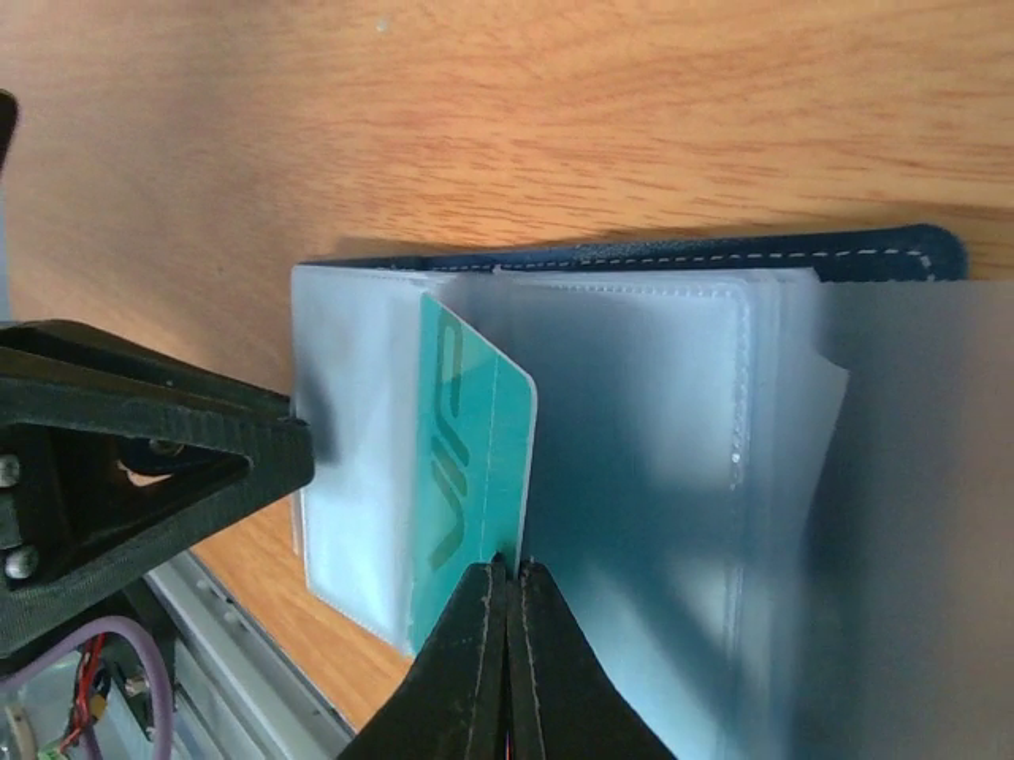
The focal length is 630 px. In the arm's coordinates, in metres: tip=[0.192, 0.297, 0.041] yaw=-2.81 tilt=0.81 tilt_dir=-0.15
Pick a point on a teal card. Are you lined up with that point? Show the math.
Teal card: at (477, 396)
Where the gripper would land if lowered vertically: (599, 551)
Gap right in the image ~ -0.023 m
Gap up in the image ~ 0.027 m
Image right, in the arm's axes = (cos(yaw), sin(yaw)) = (cos(-2.81), sin(-2.81)) = (-0.946, -0.326)
Image up, in the arm's axes = (-sin(yaw), cos(yaw)) = (0.326, -0.946)
Move = gap right * image right + gap up * image up = -0.023 * (-0.946, -0.326) + 0.027 * (0.326, -0.946) = (0.031, -0.018) m
New position = tip + move = (0.192, 0.297) + (0.031, -0.018) = (0.223, 0.279) m
Distance to move = sqrt(0.031**2 + (-0.018)**2) = 0.036 m
Lined up (within 0.02 m)? 0.036 >= 0.02, so no
